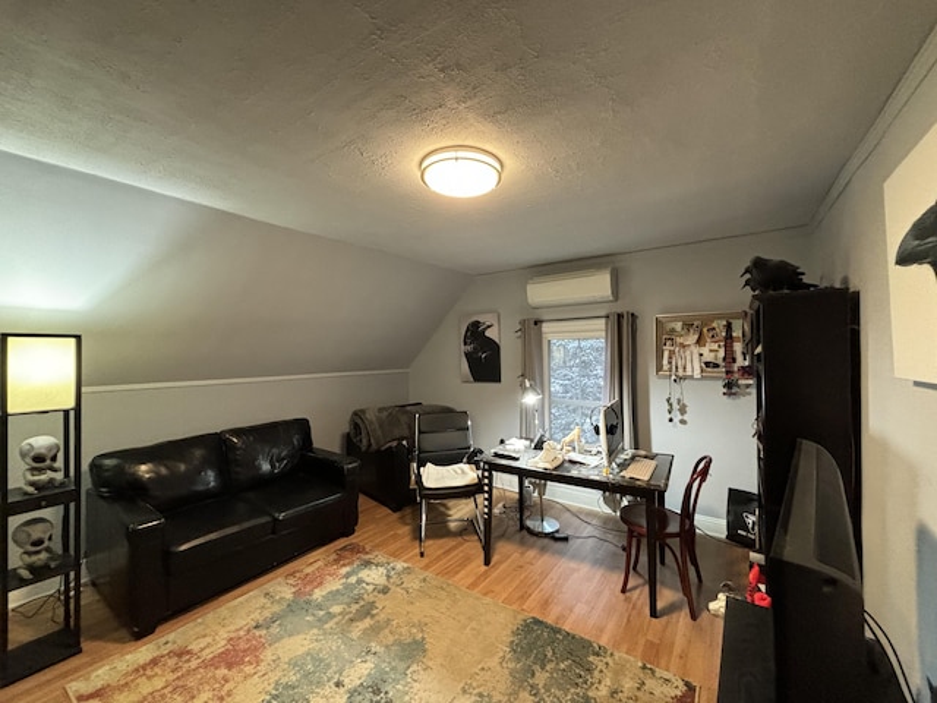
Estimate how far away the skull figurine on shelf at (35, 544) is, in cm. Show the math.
Opposite edges: (33, 517), (33, 578)
True size ≈ 32.1 cm
Apparent size = 578 - 517 = 61 px
Focal length ≈ 390 px
Depth = focal length × true size / apparent size = 390 × 32.1 / 61 = 205.2 cm
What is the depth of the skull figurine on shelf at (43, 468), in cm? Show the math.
Opposite edges: (36, 435), (35, 493)
True size ≈ 30.4 cm
Apparent size = √((36 - 35)² + (493 - 435)²) = 58 px
Depth = focal length × true size / apparent size = 390 × 30.4 / 58 = 204.4 cm
